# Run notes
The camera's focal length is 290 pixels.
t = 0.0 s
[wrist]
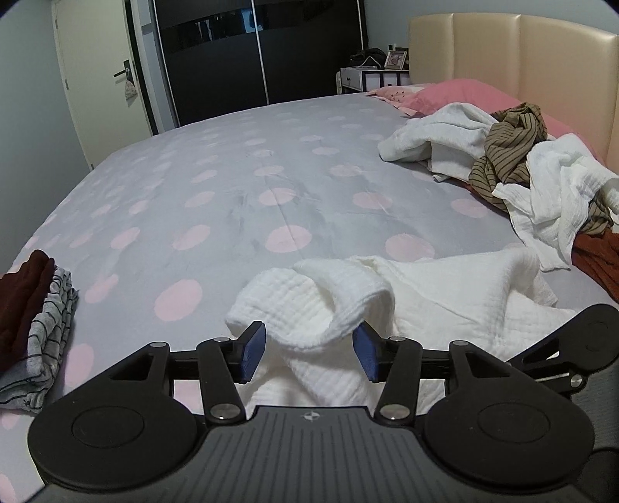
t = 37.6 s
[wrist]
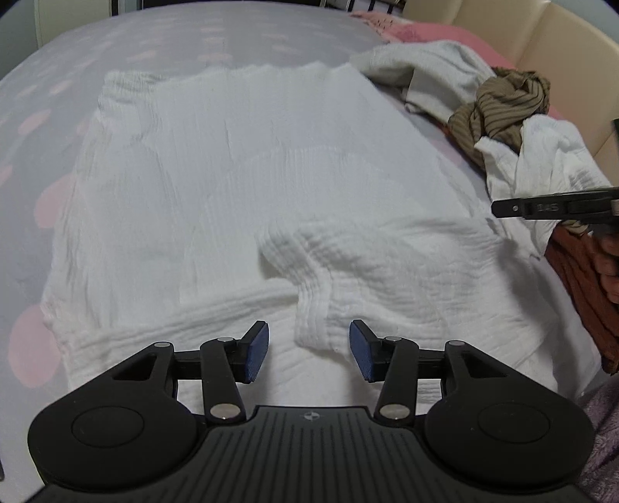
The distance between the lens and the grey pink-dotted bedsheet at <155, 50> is 0.450 metres.
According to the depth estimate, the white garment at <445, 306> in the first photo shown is 0.198 metres from the camera.
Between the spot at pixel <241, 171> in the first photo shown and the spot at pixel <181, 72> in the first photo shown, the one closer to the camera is the spot at pixel <241, 171> in the first photo shown.
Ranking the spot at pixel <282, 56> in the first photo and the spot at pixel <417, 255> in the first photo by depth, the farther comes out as the spot at pixel <282, 56> in the first photo.
